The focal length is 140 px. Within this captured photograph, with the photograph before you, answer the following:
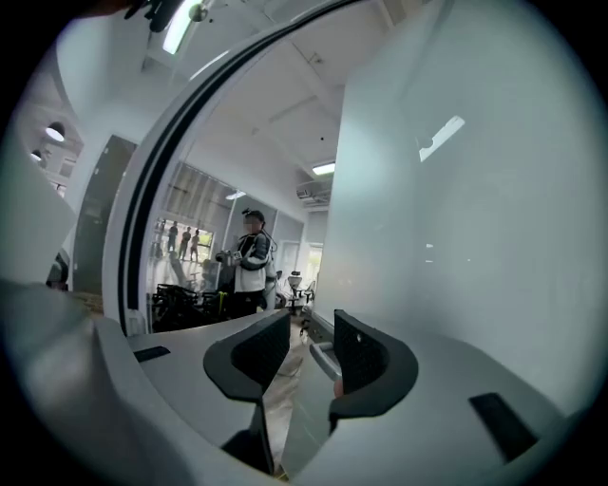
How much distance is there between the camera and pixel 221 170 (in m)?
2.474

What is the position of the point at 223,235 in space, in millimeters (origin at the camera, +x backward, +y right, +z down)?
(-2802, -1749, -88)

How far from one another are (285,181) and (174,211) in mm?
2639

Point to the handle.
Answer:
[323, 358]

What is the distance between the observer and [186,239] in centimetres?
223.9

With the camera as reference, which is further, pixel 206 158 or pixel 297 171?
pixel 297 171

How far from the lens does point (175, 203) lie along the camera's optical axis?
2.013 meters

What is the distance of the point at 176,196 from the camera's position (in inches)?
78.76

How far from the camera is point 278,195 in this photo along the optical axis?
358.5 cm

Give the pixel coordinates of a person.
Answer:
(250,266)

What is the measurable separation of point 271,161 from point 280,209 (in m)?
1.227

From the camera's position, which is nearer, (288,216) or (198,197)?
(198,197)

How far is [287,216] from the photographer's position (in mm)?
3964

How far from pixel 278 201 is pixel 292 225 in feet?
2.667

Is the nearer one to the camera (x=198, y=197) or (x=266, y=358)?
(x=266, y=358)

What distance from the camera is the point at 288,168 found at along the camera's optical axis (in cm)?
361.2

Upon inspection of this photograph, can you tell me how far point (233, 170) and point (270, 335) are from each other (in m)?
3.334

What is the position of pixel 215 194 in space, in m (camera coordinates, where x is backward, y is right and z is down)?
(-2.552, -1.842, -0.932)

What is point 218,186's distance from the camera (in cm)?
257.6
